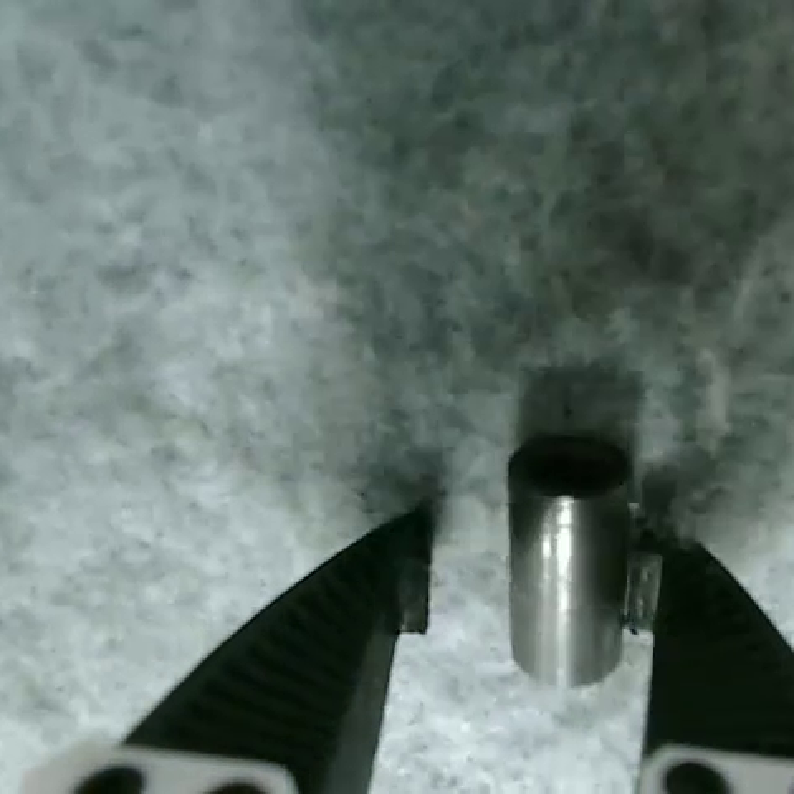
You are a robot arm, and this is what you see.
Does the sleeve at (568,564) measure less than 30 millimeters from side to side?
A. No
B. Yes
B
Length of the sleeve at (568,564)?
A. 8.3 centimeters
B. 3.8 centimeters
B
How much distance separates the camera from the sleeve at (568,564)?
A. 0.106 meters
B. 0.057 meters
A
